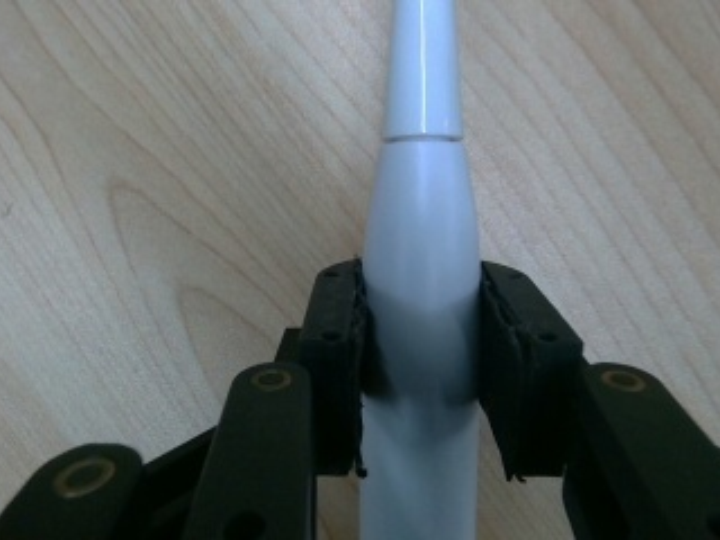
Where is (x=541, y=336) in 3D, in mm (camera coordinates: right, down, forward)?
(27, 10, 71)

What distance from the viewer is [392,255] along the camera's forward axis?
0.083m

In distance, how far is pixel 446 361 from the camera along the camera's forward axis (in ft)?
0.274

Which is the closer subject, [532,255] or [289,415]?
[289,415]

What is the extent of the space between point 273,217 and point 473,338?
2.17 inches

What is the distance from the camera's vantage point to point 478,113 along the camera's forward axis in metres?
0.110

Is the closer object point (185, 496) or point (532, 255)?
point (185, 496)

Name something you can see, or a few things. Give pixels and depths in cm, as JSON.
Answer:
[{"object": "white handle", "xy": [421, 192], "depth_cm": 8.1}]

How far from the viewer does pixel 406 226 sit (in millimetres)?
81

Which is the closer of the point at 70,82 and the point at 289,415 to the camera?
the point at 289,415

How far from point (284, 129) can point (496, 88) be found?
4.9 cm

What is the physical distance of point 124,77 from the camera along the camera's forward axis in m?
0.113

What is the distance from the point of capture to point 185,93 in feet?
0.370

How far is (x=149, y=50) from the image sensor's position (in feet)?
0.368

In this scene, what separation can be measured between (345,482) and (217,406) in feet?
0.120

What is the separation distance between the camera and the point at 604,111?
0.354ft

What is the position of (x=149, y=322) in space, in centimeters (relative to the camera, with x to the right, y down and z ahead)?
(-5.0, 1.3, 11.9)

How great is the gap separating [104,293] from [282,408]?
7.6cm
